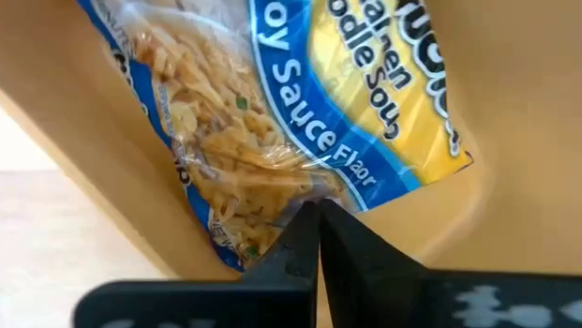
1. Need to know the nearer one: the soy sauce packet at column 297, row 109 or the surface at column 470, row 111.
A. the surface at column 470, row 111
B. the soy sauce packet at column 297, row 109
B.
2. If you measured from the camera, would the surface at column 484, row 16 or the surface at column 369, row 287 be closer?
A. the surface at column 484, row 16
B. the surface at column 369, row 287
B.
3. Which is the more distant of the surface at column 379, row 241 and the surface at column 560, row 152?
A. the surface at column 560, row 152
B. the surface at column 379, row 241
A.
4. what is distance of the surface at column 287, row 143 to the camera
A. 49 mm
B. 100 mm
B.
5. If I drew a straight line from the soy sauce packet at column 297, row 109 to the surface at column 57, row 52, how long would it be?
A. 77 mm
B. 24 mm
C. 13 mm
D. 43 mm
A.
6. what is distance between the surface at column 560, row 152 and the surface at column 470, row 111
A. 35 mm
B. 20 mm
A.
